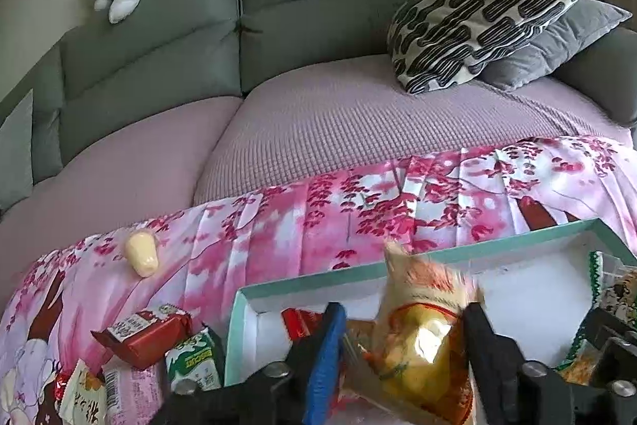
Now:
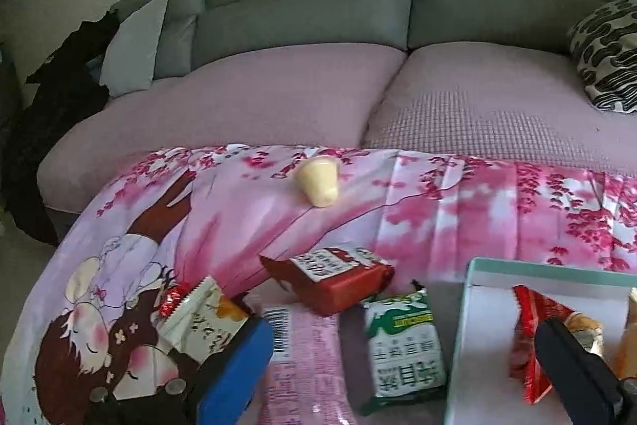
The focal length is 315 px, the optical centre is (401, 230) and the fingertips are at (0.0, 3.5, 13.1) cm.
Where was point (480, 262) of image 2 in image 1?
[248, 291]
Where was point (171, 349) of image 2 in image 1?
out of view
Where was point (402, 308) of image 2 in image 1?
[190, 349]
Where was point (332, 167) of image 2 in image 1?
[148, 238]
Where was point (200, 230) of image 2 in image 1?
[70, 322]
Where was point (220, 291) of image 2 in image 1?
[87, 369]
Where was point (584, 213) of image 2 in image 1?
[380, 206]
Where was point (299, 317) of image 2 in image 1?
[124, 374]
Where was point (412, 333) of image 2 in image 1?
[198, 370]
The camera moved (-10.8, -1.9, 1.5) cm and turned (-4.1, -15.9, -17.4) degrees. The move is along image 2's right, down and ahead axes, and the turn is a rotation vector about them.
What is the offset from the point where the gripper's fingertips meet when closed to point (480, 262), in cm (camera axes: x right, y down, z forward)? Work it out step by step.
Match in image 1: (248, 291)
Lens distortion: too large to triangulate
Depth by eye ≈ 20.8 cm
Right of the camera = (x - centre x) * depth / focal length = (480 - 401) * 20.8 / 315 = 5.2 cm
Down from the camera = (y - centre y) * depth / focal length = (262 - 230) * 20.8 / 315 = 2.1 cm
From the fingertips = (right, down, depth) - fingertips = (5.2, 2.1, 20.8) - (0.0, 3.5, 13.1) = (5.2, -1.4, 7.7) cm
Between the fingers? no
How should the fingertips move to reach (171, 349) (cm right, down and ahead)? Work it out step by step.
Match in image 1: out of view, so can't triangulate
Depth by eye ≈ 18.6 cm
Right of the camera ≈ -18.1 cm
Down from the camera ≈ 9.3 cm
From the fingertips = (right, down, depth) - fingertips = (-18.1, 9.3, 18.6) - (0.0, 3.5, 13.1) = (-18.1, 5.8, 5.5) cm
Between the fingers? no
